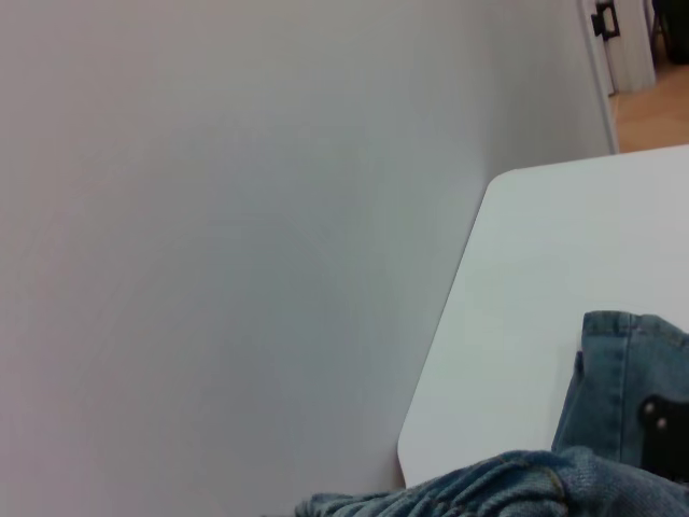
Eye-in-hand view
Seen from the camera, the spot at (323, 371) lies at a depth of 0.463 m.
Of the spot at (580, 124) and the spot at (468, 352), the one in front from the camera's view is the spot at (468, 352).
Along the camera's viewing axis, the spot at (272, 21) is 0.432 m out.
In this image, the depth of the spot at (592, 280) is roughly 0.582 m.
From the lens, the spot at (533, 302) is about 0.593 m away.
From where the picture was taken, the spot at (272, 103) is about 0.429 m away.
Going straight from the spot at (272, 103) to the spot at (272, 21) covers 0.055 m.
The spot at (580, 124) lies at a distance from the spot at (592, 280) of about 0.675 m.
